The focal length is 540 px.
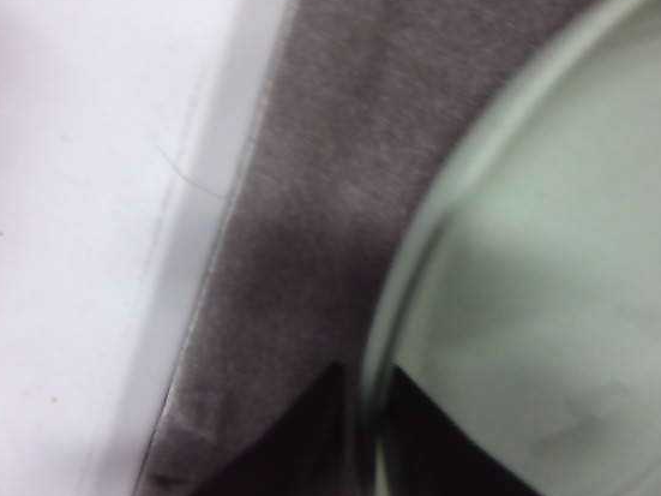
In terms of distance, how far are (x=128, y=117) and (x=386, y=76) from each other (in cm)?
7.3

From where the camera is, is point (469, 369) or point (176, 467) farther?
point (176, 467)

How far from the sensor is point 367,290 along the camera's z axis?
176mm

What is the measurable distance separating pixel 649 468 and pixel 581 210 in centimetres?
9.8

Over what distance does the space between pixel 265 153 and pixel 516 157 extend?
0.231ft

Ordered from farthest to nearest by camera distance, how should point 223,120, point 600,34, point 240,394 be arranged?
point 240,394, point 223,120, point 600,34

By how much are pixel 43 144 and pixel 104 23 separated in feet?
0.116

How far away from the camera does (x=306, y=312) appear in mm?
174

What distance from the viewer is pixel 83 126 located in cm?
14.9

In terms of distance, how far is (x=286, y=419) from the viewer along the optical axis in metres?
0.094

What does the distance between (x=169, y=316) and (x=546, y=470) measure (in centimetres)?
12.5

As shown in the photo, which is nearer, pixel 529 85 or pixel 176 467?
pixel 529 85

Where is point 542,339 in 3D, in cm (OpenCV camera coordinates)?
(6.2, 2.6, 15.4)

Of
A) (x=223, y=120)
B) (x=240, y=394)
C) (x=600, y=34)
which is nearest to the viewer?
(x=600, y=34)

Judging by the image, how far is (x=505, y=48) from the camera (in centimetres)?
16.5

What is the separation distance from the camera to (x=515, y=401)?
0.155 meters

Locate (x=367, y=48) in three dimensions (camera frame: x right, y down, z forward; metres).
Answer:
(0.011, -0.058, 0.157)

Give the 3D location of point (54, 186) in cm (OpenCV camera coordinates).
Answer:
(-7.4, -1.6, 15.1)

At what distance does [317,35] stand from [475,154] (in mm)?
58

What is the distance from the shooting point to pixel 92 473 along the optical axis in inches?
6.83

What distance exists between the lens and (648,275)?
0.161 metres

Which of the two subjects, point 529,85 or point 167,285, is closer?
point 529,85

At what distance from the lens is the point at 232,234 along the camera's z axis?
6.43 inches
